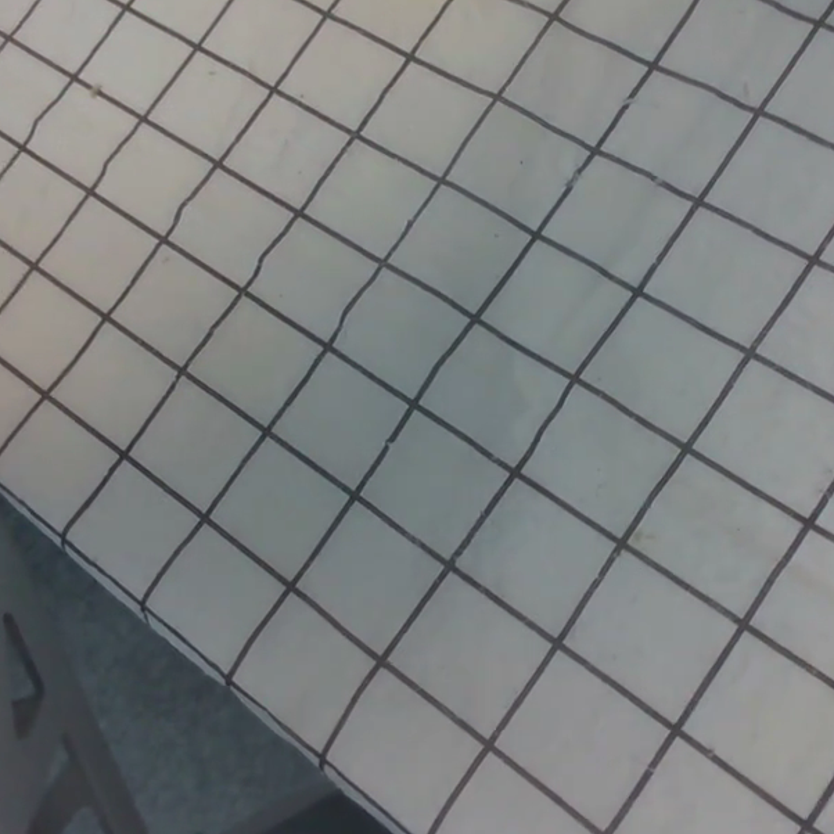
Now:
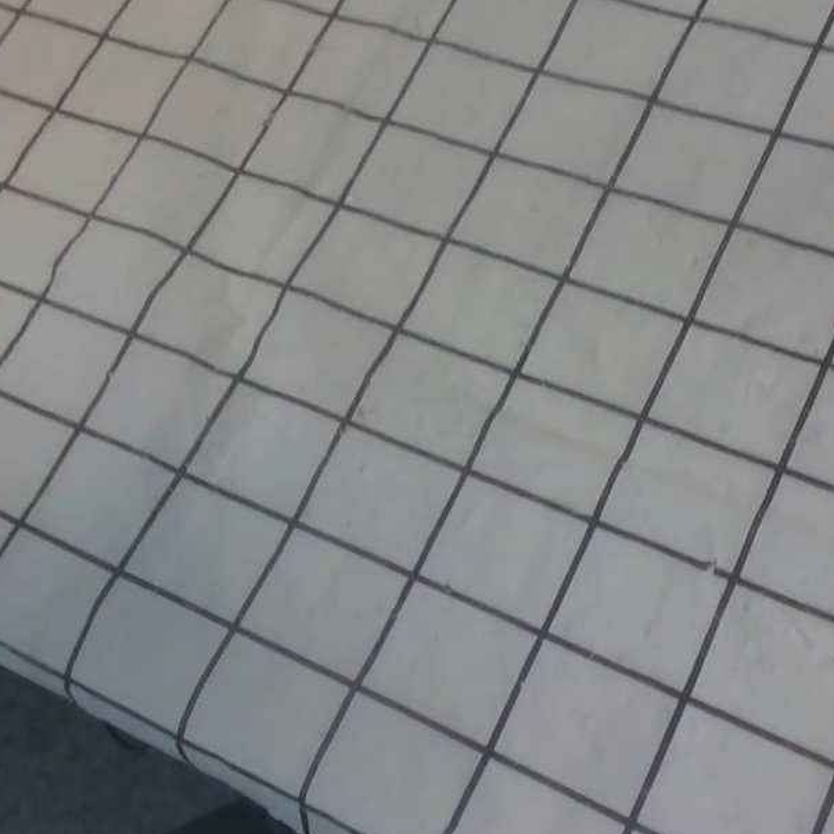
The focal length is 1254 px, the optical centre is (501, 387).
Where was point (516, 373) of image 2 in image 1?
[809, 523]
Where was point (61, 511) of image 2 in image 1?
[331, 582]
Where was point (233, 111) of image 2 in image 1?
[537, 165]
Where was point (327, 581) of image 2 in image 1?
[586, 715]
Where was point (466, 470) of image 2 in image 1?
[743, 624]
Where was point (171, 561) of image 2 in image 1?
[433, 659]
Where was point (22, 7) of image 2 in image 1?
[329, 9]
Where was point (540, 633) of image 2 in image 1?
[805, 825]
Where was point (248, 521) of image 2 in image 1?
[512, 632]
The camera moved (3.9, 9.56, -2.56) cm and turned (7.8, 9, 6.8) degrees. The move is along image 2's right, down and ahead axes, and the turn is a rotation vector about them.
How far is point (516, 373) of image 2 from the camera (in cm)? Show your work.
In image 1: (809, 523)
Lens distortion: small
With the camera's turn undone = (809, 523) rotated by (-7.8, -9, -6.8) degrees = (635, 667)
Shift in y = 667 − 373 = 294 px
Pixels from centre = 667 − 387 = 280 px
Depth = (focal length × move down − pixels from centre × move ahead) ÷ shift = (1254 × 9.56 − 280 × (-2.56)) ÷ 294 = (11988.24 − (-716.8)) ÷ 294 = 12705.04 ÷ 294 = 43.2 cm
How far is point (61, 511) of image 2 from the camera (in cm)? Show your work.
In image 1: (331, 582)
Lens distortion: small
With the camera's turn undone = (331, 582) rotated by (-7.8, -9, -6.8) degrees = (152, 804)
Shift in y = 804 − 511 = 293 px
Pixels from centre = 804 − 387 = 417 px
Depth = (focal length × move down − pixels from centre × move ahead) ÷ shift = (1254 × 9.56 − 417 × (-2.56)) ÷ 293 = (11988.24 − (-1067.52)) ÷ 293 = 13055.76 ÷ 293 = 44.6 cm
